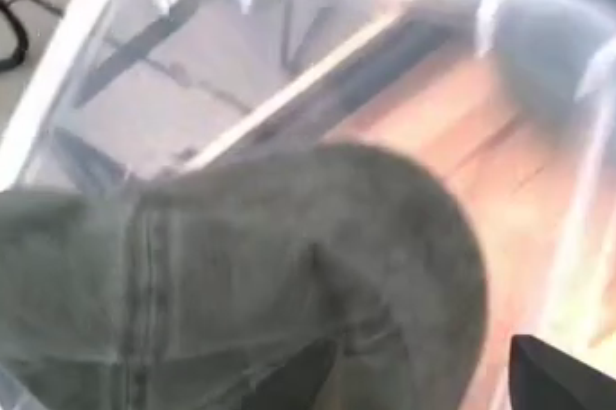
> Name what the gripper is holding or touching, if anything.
Possibly the grey-green cap; contact is unclear
> How far left/right must the TCP travel to sit in line with the grey hat at (209, 295)? Measure in centimetres. Count left as positive.
5.0
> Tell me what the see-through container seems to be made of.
It seems to be made of clear plastic.
> How deep is the grey hat at (209, 295) relative to the fingertips, in the gripper's pointing direction? Measure in centimetres.
3.4
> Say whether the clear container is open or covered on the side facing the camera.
It seems to be open on the side facing the camera.
